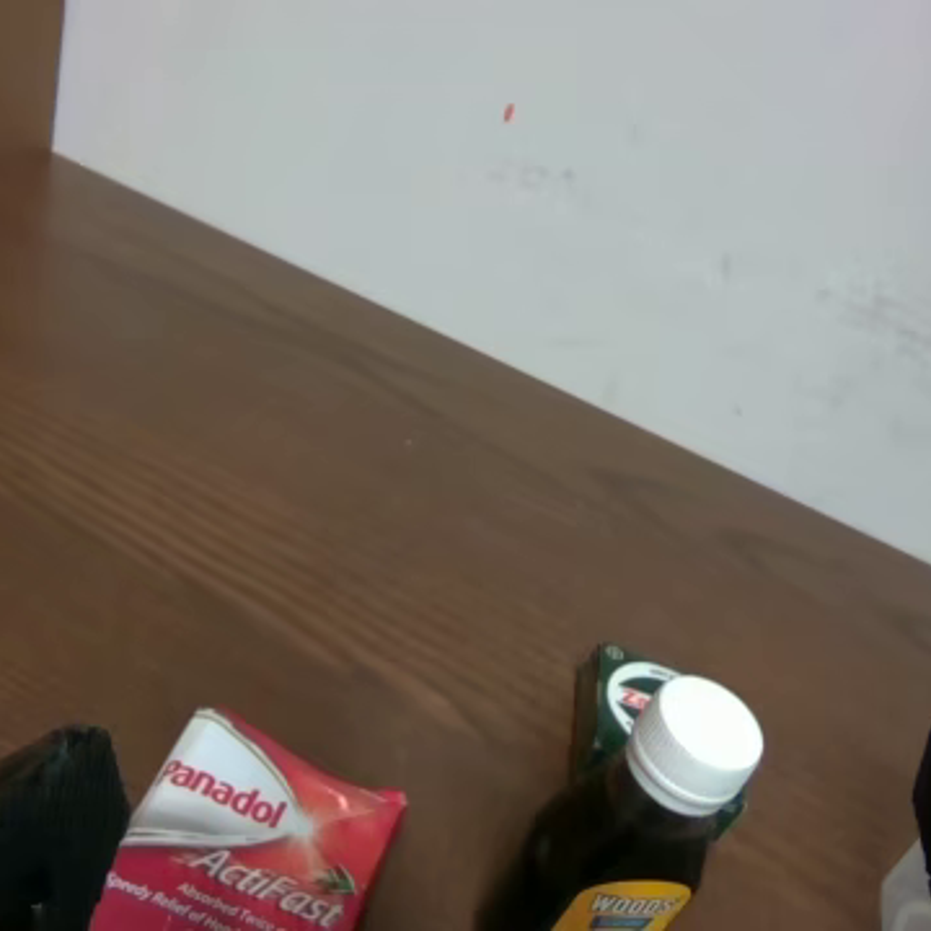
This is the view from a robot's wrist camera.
Q: Express, in the camera's frame, the shift needed to bring the white cap at column 696, row 738 to the location of the small dark bottle at column 606, row 870: left/right, up/down, forward/back.
(A) right 0.02 m / down 0.04 m / forward 0.01 m
(B) left 0.02 m / up 0.04 m / forward 0.01 m
(C) right 0.02 m / up 0.04 m / forward 0.01 m
(D) left 0.02 m / down 0.04 m / forward 0.01 m
A: (D)
Q: Assess: is the white cap at column 696, row 738 narrow enough for a finger spread of 0.06 m?
(A) No
(B) Yes
A: (B)
